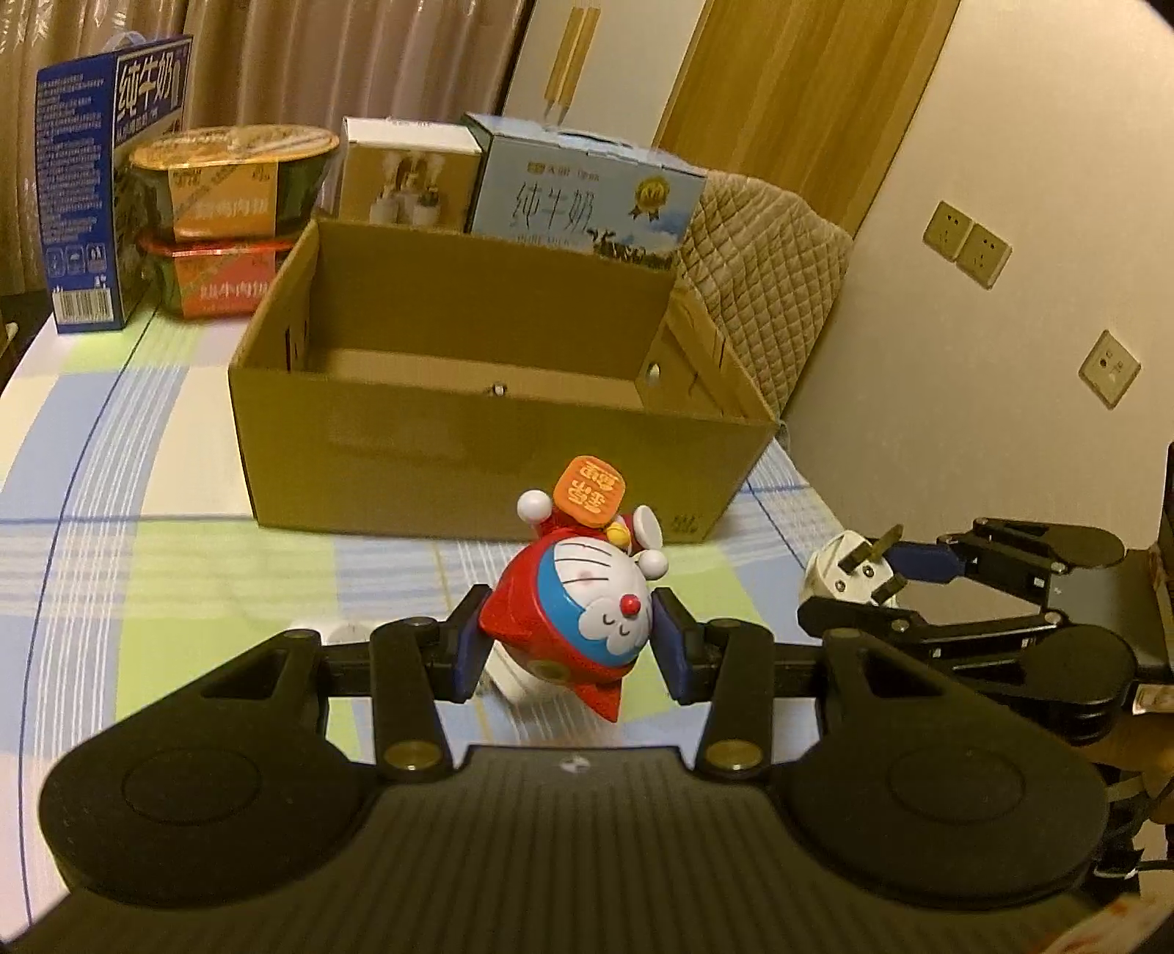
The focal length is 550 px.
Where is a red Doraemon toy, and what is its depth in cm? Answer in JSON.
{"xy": [569, 610], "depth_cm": 12.7}
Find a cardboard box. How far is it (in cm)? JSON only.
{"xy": [373, 359], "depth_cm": 47.1}
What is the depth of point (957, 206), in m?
0.699
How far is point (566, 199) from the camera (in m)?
0.526
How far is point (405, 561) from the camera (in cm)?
34.3
